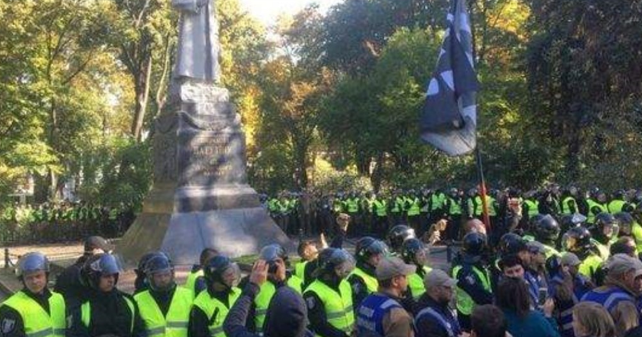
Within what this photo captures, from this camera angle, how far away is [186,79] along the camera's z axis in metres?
15.2

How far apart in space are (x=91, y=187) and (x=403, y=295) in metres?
27.2

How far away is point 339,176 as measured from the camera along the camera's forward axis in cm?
4159

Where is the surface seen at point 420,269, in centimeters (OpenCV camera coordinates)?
(84, 86, 612)

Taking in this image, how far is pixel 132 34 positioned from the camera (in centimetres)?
3035

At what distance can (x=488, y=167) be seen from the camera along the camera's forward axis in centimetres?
2838

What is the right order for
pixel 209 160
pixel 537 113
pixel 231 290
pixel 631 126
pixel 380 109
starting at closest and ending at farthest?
pixel 231 290 < pixel 209 160 < pixel 631 126 < pixel 537 113 < pixel 380 109

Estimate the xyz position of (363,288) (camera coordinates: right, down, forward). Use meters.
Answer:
(0.35, 0.97, 5.84)

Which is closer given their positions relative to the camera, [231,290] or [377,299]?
[377,299]

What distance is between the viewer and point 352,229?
26878mm

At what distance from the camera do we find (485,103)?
32275mm

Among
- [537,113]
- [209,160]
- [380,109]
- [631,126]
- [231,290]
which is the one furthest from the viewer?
[380,109]

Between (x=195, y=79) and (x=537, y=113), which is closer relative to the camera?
(x=195, y=79)

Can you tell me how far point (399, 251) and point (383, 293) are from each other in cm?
191

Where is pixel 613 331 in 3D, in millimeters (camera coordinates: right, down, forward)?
(1586, 885, 3883)

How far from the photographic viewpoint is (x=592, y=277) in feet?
21.0

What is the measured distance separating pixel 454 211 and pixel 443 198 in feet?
4.09

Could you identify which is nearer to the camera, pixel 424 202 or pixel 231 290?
pixel 231 290

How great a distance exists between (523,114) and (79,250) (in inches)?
779

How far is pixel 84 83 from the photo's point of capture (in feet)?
143

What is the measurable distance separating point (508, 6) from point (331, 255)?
3687 cm

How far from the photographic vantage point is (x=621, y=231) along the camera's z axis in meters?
8.57

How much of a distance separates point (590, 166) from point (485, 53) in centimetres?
1517
